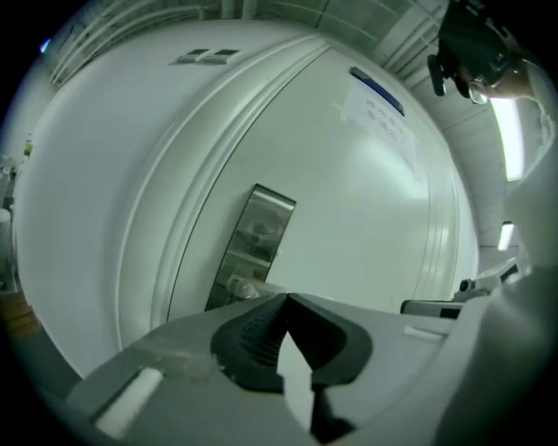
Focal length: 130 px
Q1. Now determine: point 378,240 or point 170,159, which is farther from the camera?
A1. Point 378,240 is more distant.

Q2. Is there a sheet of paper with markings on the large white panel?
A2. Yes, there is.

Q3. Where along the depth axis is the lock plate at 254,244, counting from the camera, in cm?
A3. The lock plate at 254,244 sits about 18.2 cm away.

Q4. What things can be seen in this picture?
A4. Gripper, white door-like panel, metal plate, paper sheet, dark blue strip, ceiling lights, pipes

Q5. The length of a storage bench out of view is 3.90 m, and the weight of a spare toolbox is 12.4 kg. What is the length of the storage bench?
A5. The storage bench is 3.90 m long.

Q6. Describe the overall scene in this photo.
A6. A fisheye view shows a gripper with dark fingertips in front of a large, pale door-like panel with a shiny metal plate on it. A paper sheet is attached near a dark blue strip on the panel. Bright lights and an industrial-looking ceiling are visible around the edges.

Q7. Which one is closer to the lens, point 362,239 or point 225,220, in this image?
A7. Point 225,220 is nearer.

